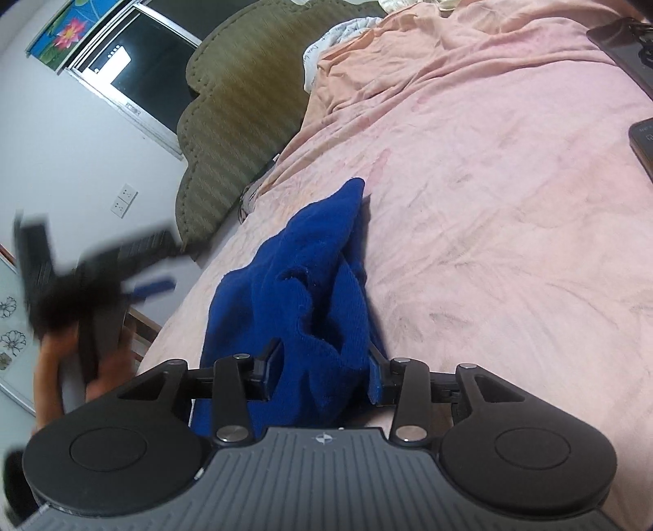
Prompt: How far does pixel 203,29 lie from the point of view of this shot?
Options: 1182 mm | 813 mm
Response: 1182 mm

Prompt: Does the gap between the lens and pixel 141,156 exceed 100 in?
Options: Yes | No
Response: No

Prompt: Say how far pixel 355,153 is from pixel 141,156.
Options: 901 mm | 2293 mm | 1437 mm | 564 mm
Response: 1437 mm

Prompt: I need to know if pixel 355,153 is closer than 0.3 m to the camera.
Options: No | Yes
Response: No

